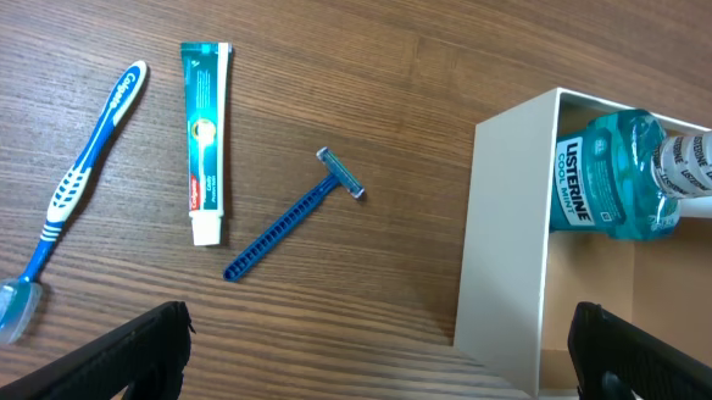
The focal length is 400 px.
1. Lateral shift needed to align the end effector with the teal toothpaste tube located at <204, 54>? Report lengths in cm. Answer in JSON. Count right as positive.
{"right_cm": -12.5}
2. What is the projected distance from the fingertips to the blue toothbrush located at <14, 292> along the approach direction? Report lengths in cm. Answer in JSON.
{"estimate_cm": 10.5}
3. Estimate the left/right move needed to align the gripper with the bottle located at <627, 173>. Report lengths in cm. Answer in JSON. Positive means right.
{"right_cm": 13.7}
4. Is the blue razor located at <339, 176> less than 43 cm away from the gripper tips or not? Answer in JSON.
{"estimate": true}
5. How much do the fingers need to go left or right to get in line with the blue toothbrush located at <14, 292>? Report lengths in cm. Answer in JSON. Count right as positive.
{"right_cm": -21.3}
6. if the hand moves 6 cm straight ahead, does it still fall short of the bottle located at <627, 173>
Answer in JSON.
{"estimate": true}
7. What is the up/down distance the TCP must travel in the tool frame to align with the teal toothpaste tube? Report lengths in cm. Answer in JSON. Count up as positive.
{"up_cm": 3.1}
